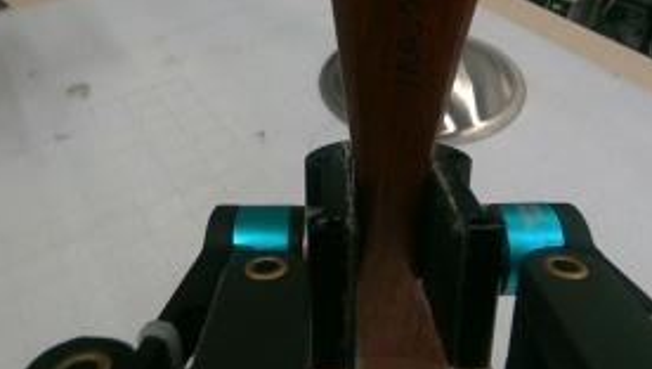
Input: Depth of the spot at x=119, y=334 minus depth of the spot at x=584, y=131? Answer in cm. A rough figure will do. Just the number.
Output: -9
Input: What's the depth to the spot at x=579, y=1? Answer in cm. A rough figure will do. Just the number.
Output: 149
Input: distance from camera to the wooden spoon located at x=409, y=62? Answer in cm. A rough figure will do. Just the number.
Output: 7
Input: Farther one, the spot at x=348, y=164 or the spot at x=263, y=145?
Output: spot at x=263, y=145
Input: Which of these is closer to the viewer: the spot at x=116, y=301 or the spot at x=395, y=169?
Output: spot at x=395, y=169
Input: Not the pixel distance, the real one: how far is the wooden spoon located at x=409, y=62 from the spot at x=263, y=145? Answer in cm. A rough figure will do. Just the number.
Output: 26
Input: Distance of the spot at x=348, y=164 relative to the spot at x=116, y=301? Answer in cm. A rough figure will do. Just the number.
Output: 20
